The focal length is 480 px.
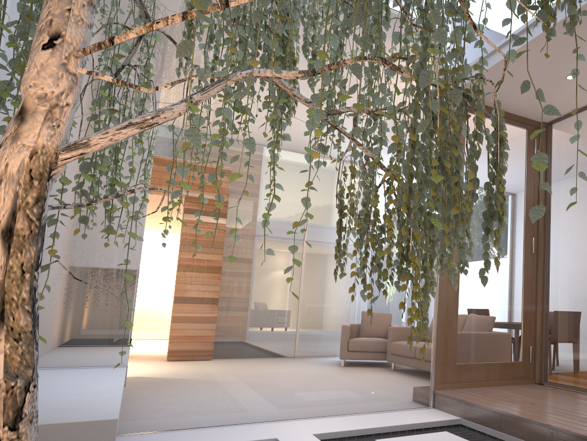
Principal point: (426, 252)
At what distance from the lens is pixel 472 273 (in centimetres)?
412

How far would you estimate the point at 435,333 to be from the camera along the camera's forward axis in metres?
3.86

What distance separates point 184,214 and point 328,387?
150 centimetres

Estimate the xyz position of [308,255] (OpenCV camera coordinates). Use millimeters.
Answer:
(-852, 15, 3391)

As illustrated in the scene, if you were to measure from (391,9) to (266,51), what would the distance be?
96.8 inches

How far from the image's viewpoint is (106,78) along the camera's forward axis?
842mm

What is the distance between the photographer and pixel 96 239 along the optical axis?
276 centimetres

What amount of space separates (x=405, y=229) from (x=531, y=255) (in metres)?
3.59

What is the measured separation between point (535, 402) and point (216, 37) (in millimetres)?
3001

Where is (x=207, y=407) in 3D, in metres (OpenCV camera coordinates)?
(-1.35, 0.96, 2.99)

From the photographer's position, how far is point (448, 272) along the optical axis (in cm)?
103

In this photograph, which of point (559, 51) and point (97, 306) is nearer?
point (97, 306)

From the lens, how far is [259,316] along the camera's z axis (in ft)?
10.5

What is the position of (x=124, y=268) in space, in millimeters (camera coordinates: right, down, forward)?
(-1781, 89, 2822)

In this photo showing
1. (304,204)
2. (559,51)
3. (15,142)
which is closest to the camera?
(15,142)

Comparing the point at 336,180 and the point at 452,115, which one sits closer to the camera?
the point at 452,115

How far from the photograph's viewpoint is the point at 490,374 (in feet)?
13.5

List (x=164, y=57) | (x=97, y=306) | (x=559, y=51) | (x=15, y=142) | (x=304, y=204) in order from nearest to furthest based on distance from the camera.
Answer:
(x=15, y=142)
(x=304, y=204)
(x=97, y=306)
(x=164, y=57)
(x=559, y=51)

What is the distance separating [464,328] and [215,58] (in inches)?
111

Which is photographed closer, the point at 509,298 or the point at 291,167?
the point at 291,167

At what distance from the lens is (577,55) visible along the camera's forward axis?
1211 millimetres

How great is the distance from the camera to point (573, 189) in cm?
121

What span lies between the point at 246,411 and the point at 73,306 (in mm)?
1168
